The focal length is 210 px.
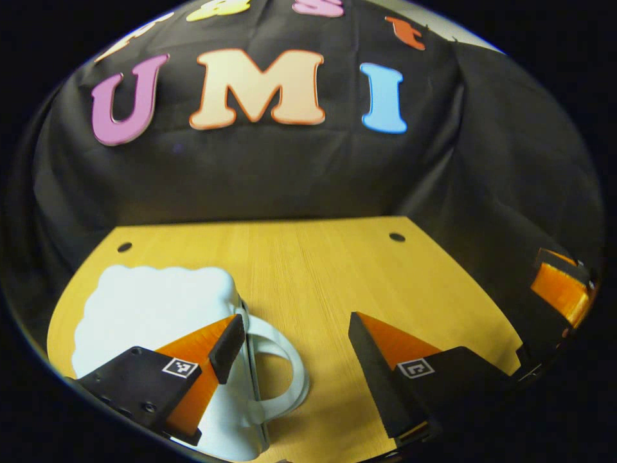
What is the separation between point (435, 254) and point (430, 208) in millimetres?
253

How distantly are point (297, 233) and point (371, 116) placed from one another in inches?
17.96

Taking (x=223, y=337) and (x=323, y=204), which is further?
(x=323, y=204)

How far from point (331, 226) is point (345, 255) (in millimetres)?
162

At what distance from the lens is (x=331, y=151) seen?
0.539 metres

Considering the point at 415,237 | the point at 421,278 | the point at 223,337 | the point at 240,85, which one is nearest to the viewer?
the point at 223,337

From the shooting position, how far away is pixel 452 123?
509 mm

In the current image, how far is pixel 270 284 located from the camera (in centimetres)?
41.8

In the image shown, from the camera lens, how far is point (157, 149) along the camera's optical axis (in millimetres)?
399

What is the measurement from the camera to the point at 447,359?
0.198 ft

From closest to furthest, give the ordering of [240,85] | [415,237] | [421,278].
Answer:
[240,85] → [421,278] → [415,237]

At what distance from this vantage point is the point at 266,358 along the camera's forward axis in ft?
0.853

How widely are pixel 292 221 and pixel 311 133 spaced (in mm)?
318

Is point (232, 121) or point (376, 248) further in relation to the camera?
point (376, 248)

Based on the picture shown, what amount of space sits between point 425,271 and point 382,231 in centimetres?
22.8

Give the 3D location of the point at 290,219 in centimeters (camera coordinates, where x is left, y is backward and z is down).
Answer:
(6.0, -67.0, -4.4)

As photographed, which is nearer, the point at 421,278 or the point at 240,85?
the point at 240,85

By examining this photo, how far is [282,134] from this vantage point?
47.5cm

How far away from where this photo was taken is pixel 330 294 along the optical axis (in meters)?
0.406

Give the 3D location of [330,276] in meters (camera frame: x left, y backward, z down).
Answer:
(-0.049, -0.453, 0.116)

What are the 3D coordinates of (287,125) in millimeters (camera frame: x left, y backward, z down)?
(50, -462, -308)

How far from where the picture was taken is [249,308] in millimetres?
354

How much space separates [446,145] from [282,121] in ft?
1.954
